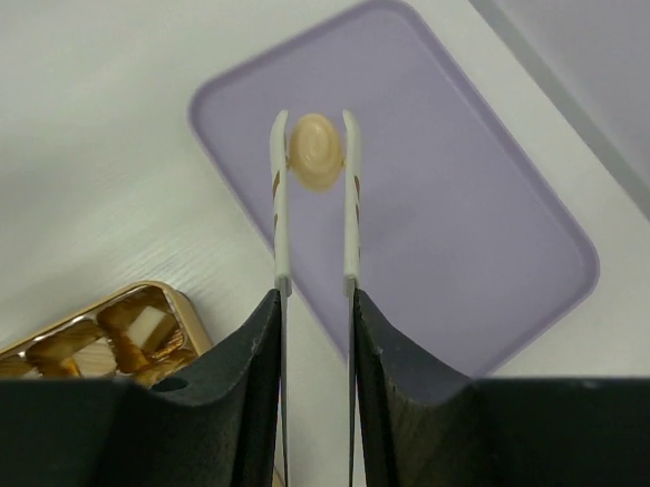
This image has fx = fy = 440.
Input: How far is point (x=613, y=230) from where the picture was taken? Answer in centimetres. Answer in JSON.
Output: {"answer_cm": 37.0}
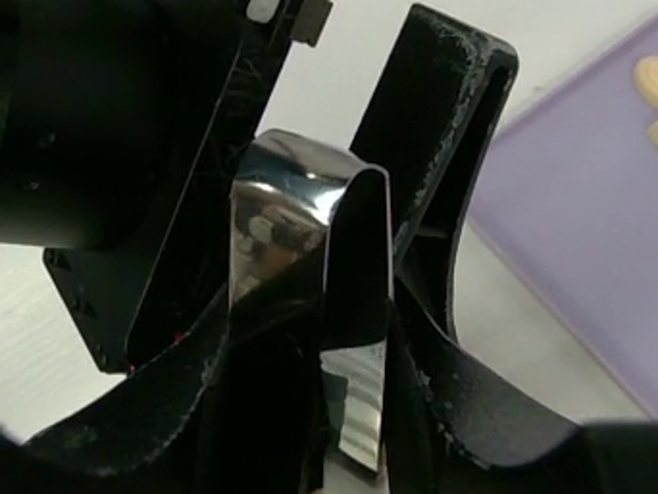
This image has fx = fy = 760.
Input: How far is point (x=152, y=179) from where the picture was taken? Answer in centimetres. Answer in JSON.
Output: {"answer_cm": 14.7}
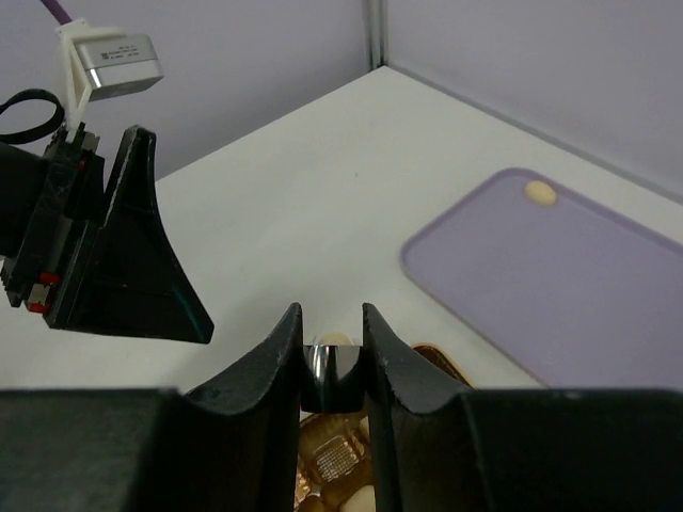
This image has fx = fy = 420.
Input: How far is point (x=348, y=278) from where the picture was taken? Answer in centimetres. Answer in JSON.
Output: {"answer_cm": 44.9}
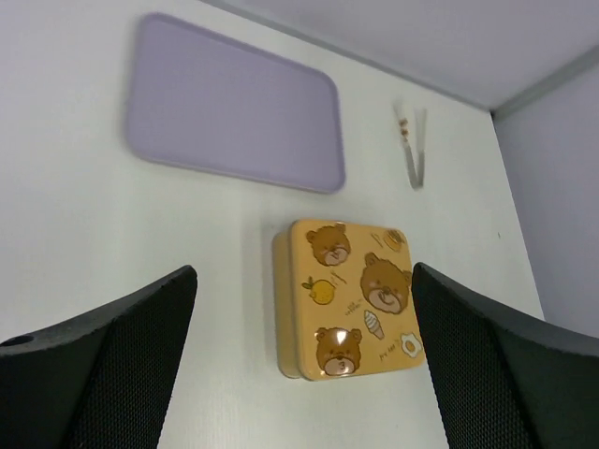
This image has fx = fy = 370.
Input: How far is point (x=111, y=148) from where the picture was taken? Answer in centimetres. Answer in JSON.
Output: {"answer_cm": 40.8}
